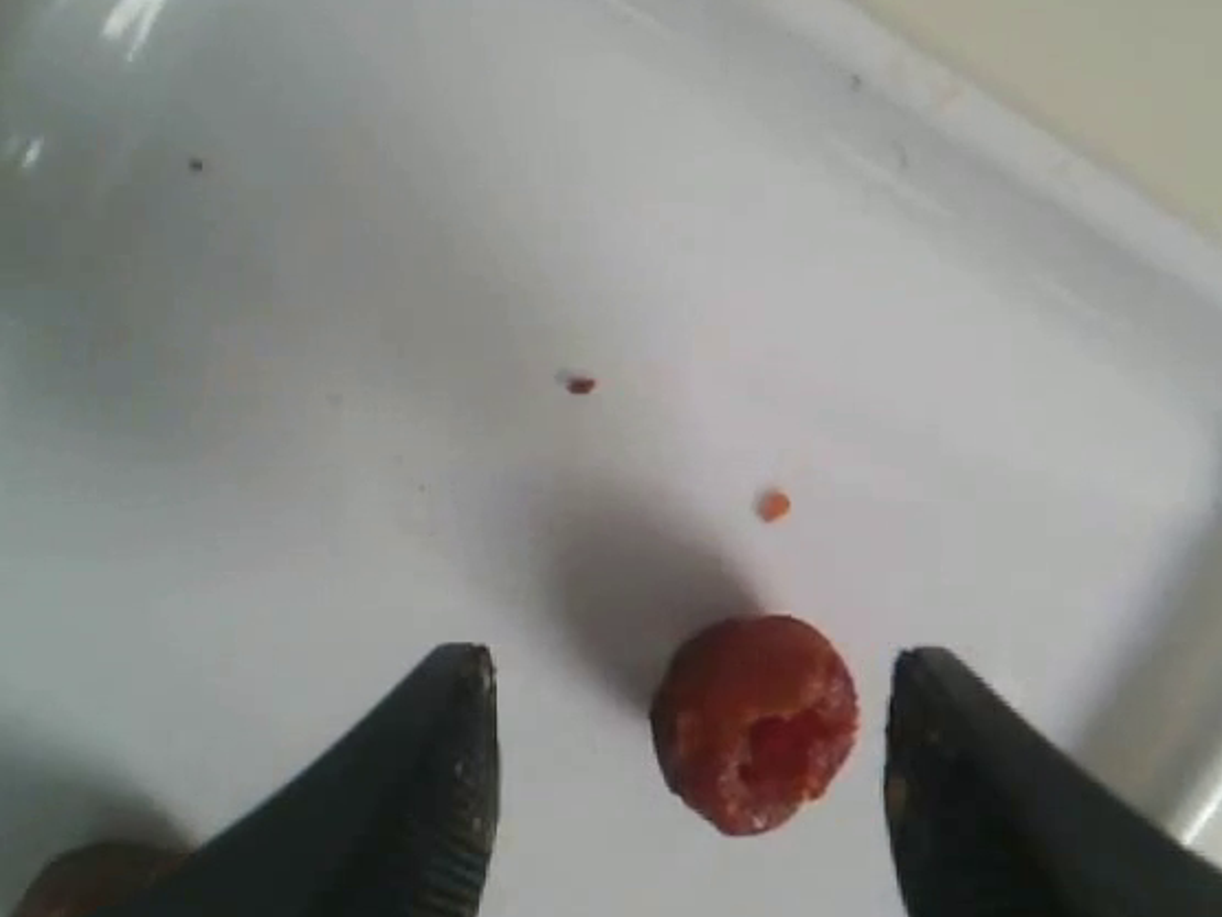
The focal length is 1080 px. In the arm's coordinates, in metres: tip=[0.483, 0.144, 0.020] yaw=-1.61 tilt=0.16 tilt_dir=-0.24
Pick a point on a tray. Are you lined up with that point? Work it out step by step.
Tray: at (339, 192)
Spot straight below the gripper: (675, 594)
Gap right in the picture ≈ -0.046 m
Gap up in the picture ≈ 0.056 m
Picture right, in the arm's axes = (cos(yaw), sin(yaw)) = (cos(-1.61), sin(-1.61)) = (-0.039, -0.999)
Picture up, in the arm's axes = (-sin(yaw), cos(yaw)) = (0.999, -0.039)
Move = gap right × picture right + gap up × picture up = -0.046 × (-0.039, -0.999) + 0.056 × (0.999, -0.039) = (0.058, 0.044) m
Goal = tip + move = (0.483, 0.144) + (0.058, 0.044) = (0.541, 0.188) m
Distance to move = √(0.058² + 0.044²) = 0.073 m
Lined up (within 0.02 m)? 0.073 ≥ 0.02, so no
